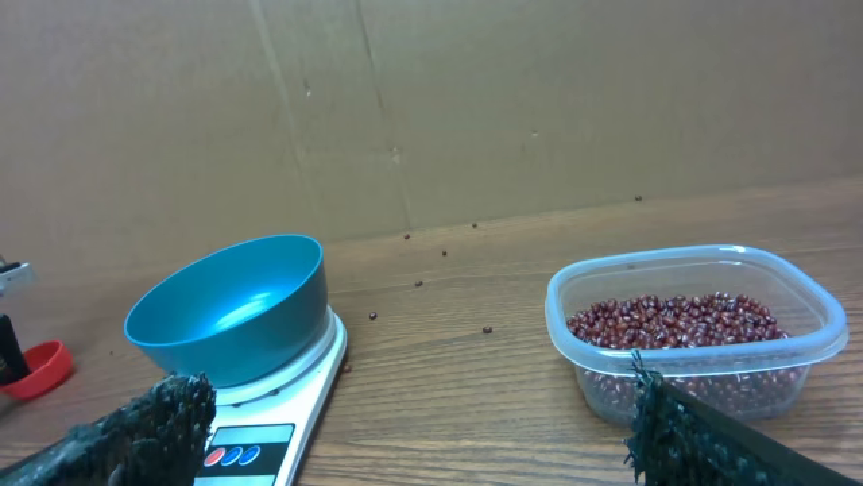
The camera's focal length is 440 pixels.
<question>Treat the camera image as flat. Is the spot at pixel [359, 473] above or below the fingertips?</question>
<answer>below</answer>
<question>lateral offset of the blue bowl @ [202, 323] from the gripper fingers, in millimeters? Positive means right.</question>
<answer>-221</answer>
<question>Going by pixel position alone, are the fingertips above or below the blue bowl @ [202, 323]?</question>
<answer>below</answer>
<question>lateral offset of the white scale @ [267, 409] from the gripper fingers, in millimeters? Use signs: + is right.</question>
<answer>-127</answer>
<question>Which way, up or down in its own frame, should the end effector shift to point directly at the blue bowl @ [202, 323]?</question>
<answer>down</answer>
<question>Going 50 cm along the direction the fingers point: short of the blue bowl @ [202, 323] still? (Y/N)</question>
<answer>N</answer>
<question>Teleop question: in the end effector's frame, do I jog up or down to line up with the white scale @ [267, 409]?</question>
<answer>down</answer>
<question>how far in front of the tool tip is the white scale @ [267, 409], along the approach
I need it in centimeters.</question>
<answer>18.3</answer>
